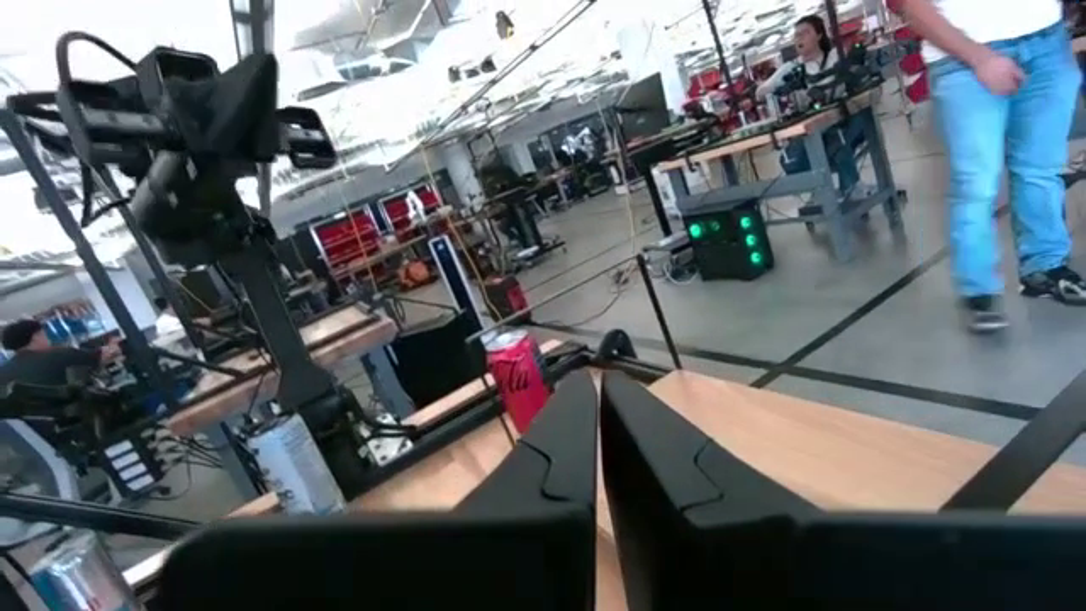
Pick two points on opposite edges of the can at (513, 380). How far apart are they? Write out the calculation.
Actual span ≈ 5.7 cm
Edge pixels: (498, 387), (543, 369)
Apparent span = √((543 − 498)² + (387 − 369)²) = 48 px
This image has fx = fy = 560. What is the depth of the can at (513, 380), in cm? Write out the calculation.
Depth = focal length × actual span / apparent span = 560 × 5.7 / 48 = 66.5 cm
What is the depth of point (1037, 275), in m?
2.141
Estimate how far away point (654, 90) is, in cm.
421.4
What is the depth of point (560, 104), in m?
5.086
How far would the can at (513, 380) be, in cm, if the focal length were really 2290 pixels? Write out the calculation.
Depth = focal length × actual span / apparent span = 2290 × 5.7 / 48 = 271.9 cm
